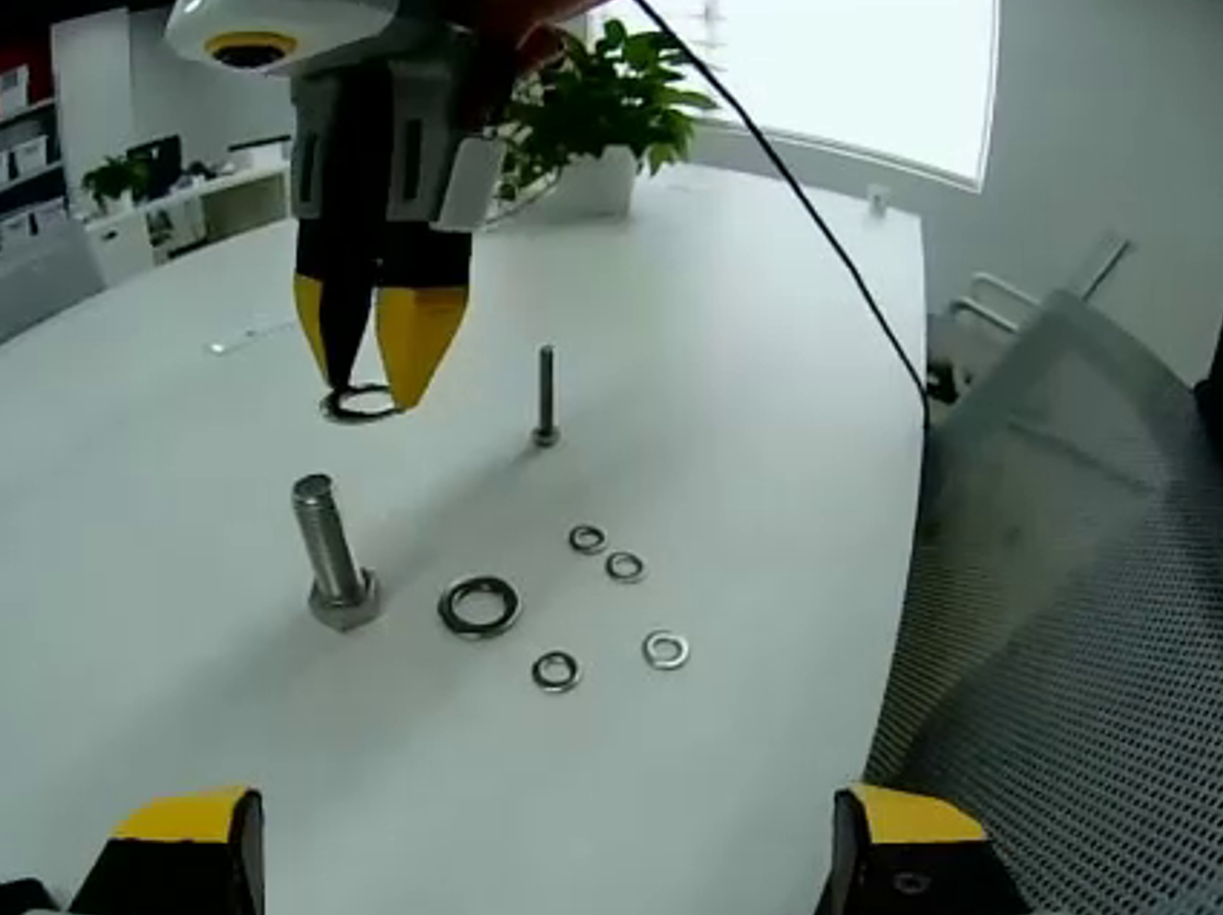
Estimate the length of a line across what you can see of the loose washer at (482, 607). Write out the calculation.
True size ≈ 3.6 cm
Edge pixels: (438, 607), (519, 607)
Apparent size = 519 - 438 = 81 px
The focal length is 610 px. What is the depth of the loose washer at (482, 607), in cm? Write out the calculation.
Distance from the camera = focal length * true size / apparent size = 610 * 3.6 / 81 = 27.1 cm
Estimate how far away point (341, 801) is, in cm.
19.7
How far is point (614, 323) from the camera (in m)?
0.54
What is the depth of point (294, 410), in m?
0.42
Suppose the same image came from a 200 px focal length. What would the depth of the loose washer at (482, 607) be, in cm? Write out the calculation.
Distance from the camera = focal length * true size / apparent size = 200 * 3.6 / 81 = 8.9 cm
